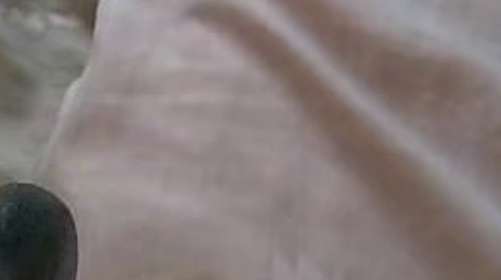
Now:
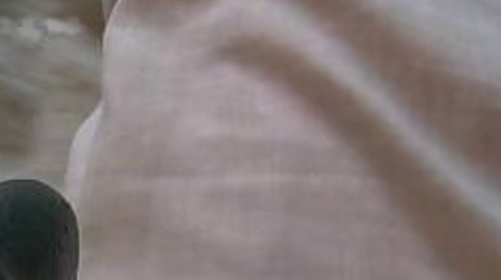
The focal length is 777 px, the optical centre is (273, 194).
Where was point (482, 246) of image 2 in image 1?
[372, 150]
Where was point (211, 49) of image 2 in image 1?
[181, 9]
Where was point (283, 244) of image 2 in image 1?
[223, 142]
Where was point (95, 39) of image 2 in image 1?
[91, 32]
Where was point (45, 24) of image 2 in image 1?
[49, 17]
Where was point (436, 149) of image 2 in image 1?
[344, 84]
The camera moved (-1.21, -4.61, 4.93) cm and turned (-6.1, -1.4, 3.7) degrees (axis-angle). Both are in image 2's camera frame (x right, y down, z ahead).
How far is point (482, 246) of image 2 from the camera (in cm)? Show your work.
Match in image 1: (372, 150)
Lens distortion: small
Corrected for the turn = (372, 150) rotated by (6.1, 1.4, -3.7) degrees = (387, 59)
Shift in y = 59 - 246 = -187 px
Pixels from centre = 59 - 194 = -135 px
Depth = (focal length × move down - pixels from centre × move ahead) / shift = (777 × (-4.61) - (-135) × 4.93) / (-187) = (-3581.97 - (-665.55)) / (-187) = -2916.42 / (-187) = 15.6 cm
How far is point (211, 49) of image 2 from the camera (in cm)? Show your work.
Match in image 1: (181, 9)
Lens distortion: small
Corrected for the turn = (181, 9) rotated by (6.1, 1.4, -3.7) degrees = (183, -74)
Shift in y = -74 - 49 = -123 px
Pixels from centre = -74 - 194 = -268 px
Depth = (focal length × move down - pixels from centre × move ahead) / shift = (777 × (-4.61) - (-268) × 4.93) / (-123) = (-3581.97 - (-1321.24)) / (-123) = -2260.73 / (-123) = 18.4 cm
